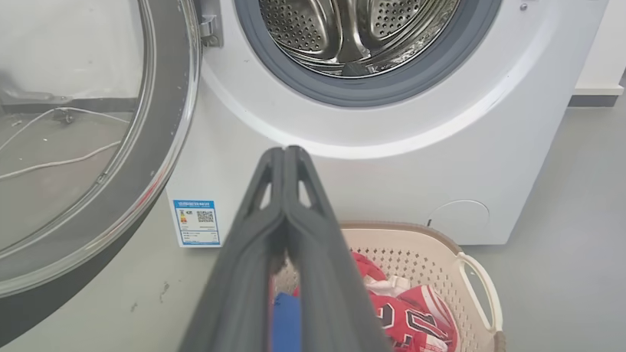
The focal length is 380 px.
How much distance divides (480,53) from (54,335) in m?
0.773

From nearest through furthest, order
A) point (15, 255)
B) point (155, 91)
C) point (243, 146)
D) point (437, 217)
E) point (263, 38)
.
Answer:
point (15, 255), point (155, 91), point (263, 38), point (243, 146), point (437, 217)

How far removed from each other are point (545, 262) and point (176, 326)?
67.3 centimetres

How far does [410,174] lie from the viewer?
60.6 cm

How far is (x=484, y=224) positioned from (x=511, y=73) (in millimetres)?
288

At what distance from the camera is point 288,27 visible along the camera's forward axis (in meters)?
0.821

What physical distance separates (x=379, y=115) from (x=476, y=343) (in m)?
0.322

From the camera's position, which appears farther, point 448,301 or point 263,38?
point 448,301

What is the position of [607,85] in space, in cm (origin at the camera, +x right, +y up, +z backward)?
(95.4, 29.2, -118.8)

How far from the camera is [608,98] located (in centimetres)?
122.3

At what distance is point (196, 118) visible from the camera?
527mm

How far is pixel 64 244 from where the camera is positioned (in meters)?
0.293

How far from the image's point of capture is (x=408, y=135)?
0.578 metres

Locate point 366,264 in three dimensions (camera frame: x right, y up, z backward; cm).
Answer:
(8.4, -13.9, -61.9)

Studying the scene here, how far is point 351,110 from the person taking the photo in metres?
0.550

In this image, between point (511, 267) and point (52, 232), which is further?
point (511, 267)

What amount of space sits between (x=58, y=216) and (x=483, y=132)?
542 mm

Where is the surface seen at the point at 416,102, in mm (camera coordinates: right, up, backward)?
(151, 109, -547)

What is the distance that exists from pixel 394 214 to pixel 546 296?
30.2 cm

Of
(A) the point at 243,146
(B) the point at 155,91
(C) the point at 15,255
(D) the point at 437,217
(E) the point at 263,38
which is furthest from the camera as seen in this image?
(D) the point at 437,217

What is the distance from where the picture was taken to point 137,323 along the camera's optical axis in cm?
62.0

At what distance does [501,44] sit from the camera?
49.8 cm
